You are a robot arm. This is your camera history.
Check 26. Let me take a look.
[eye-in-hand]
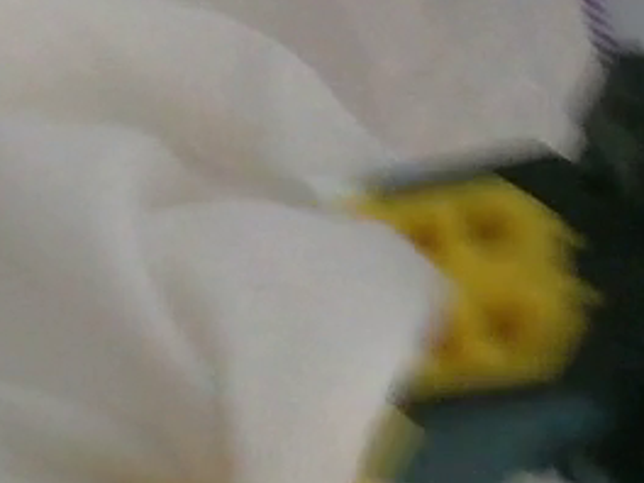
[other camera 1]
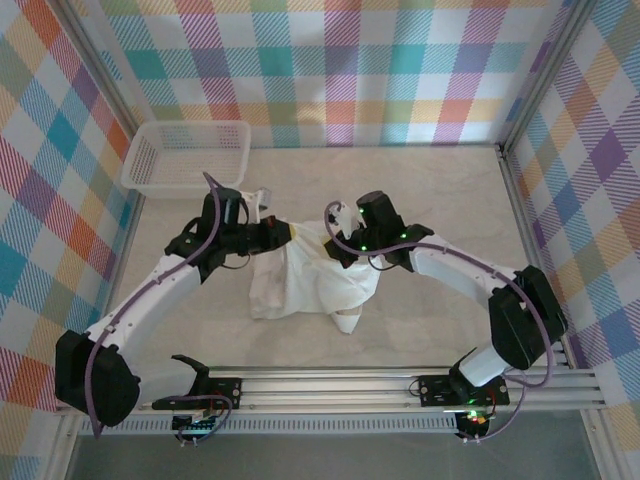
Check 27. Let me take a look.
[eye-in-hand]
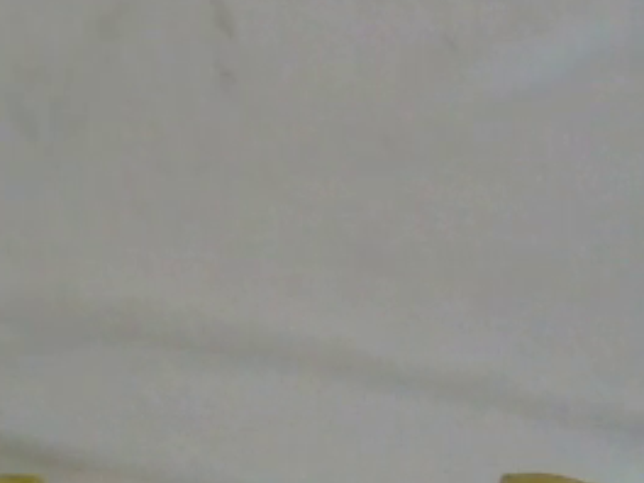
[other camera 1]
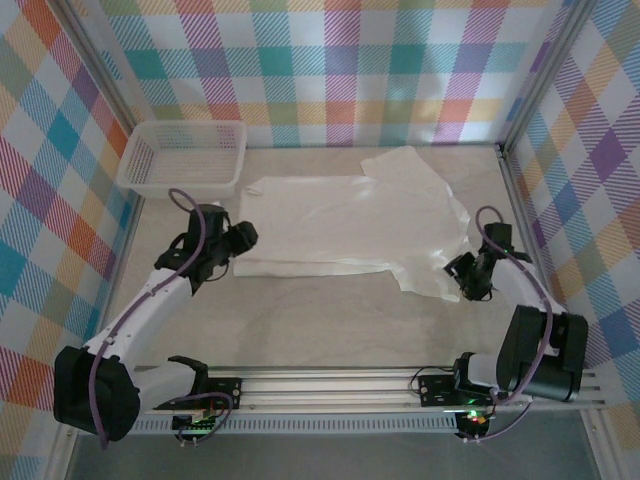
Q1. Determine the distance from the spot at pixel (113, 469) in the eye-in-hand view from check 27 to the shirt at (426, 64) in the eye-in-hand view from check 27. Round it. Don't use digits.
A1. sixteen centimetres

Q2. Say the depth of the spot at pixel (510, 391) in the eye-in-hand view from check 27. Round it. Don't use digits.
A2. thirty-one centimetres

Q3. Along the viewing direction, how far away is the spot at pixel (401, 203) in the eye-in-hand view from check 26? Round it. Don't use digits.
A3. nineteen centimetres

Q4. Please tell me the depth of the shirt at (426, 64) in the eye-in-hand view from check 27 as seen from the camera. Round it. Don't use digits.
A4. thirty-one centimetres

